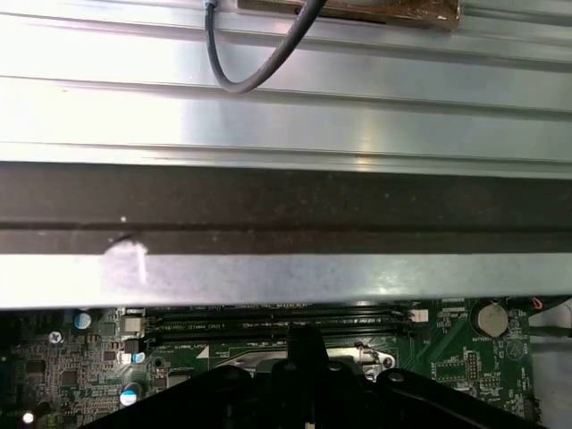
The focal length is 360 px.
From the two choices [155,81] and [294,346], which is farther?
[155,81]

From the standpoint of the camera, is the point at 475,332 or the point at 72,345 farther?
the point at 475,332

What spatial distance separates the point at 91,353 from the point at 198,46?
0.187m

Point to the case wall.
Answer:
[287,267]

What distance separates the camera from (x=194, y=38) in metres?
0.219

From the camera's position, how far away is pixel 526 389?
217 millimetres

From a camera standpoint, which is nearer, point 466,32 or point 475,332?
point 475,332

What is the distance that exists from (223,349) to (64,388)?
0.267 ft

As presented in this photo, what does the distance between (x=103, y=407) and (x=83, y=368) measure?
0.022 meters

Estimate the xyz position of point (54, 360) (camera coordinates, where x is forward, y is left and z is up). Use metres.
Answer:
(0.178, 0.117, -0.071)

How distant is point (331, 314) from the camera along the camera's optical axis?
0.659 feet

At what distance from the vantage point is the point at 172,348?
188 millimetres

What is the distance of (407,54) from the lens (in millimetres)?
249

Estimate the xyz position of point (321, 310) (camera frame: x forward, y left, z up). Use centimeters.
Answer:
(20.0, -2.1, -5.1)

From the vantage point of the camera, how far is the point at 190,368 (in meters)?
0.188

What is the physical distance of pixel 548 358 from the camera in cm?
23.8

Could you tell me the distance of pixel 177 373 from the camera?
0.186 metres

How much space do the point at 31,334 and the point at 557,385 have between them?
0.322 meters
